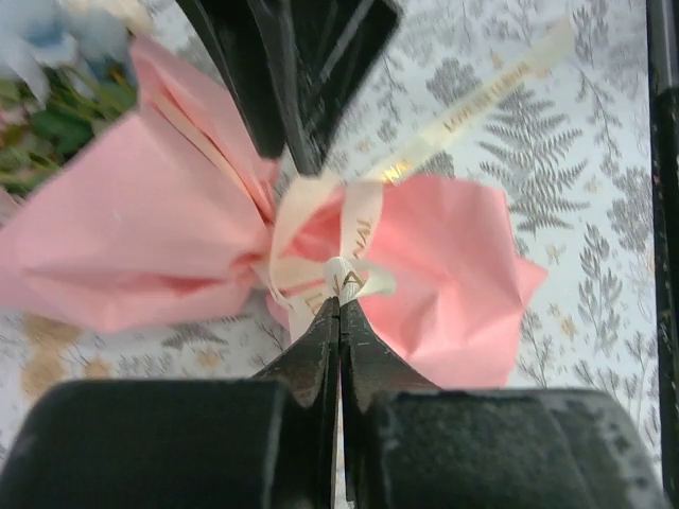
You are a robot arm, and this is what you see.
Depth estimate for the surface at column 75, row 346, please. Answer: Along the camera's viewing axis, the surface at column 75, row 346 is 309 mm out.
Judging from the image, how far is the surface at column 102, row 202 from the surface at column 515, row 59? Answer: The 3D distance between the surface at column 102, row 202 and the surface at column 515, row 59 comes to 380 mm.
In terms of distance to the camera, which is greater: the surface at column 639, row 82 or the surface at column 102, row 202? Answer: Of the surface at column 639, row 82 and the surface at column 102, row 202, the one sitting further away is the surface at column 639, row 82.
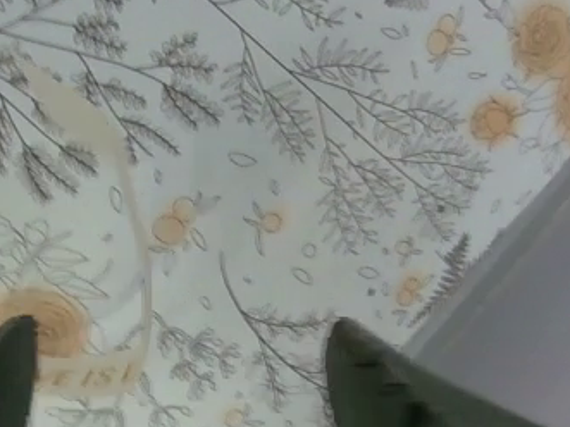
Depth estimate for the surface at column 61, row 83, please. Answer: Along the camera's viewing axis, the surface at column 61, row 83 is 226 mm out.
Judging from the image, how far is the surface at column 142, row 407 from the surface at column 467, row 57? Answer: The 3D distance between the surface at column 142, row 407 and the surface at column 467, row 57 comes to 197 mm.
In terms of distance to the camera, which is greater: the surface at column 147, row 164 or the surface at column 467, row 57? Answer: Of the surface at column 147, row 164 and the surface at column 467, row 57, the one sitting further away is the surface at column 467, row 57.
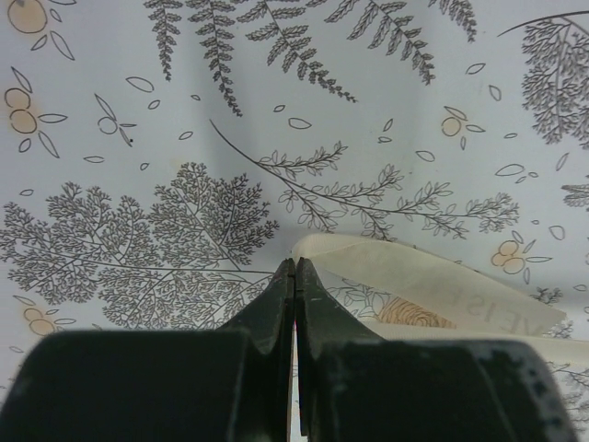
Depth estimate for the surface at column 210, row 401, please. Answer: Along the camera's viewing axis, the surface at column 210, row 401 is 30 mm out.
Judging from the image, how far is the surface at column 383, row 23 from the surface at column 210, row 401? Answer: The 3D distance between the surface at column 383, row 23 and the surface at column 210, row 401 comes to 132 mm.
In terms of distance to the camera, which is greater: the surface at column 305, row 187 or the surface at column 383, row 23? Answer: Of the surface at column 305, row 187 and the surface at column 383, row 23, the one sitting further away is the surface at column 305, row 187.
